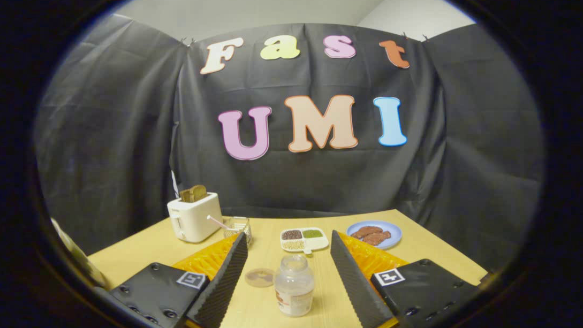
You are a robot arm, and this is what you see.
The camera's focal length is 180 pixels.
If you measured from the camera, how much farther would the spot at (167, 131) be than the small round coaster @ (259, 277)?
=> Approximately 54.3 cm
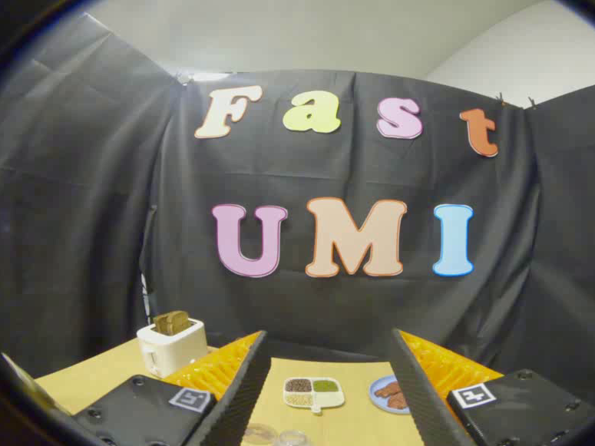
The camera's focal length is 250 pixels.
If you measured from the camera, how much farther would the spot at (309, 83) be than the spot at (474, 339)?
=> Approximately 32.0 cm
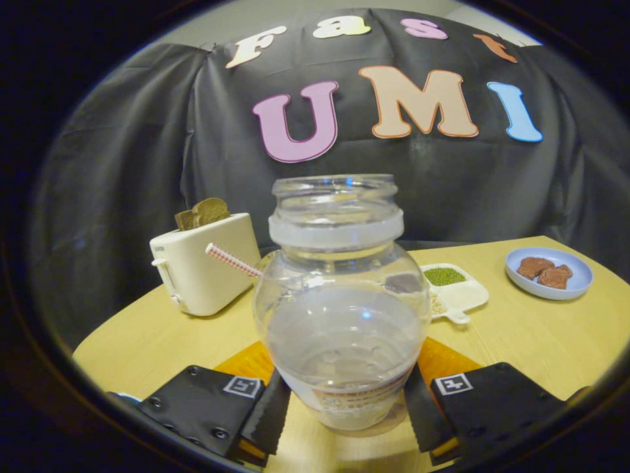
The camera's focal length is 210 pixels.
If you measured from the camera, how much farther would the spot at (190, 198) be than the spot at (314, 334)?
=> Approximately 70.1 cm
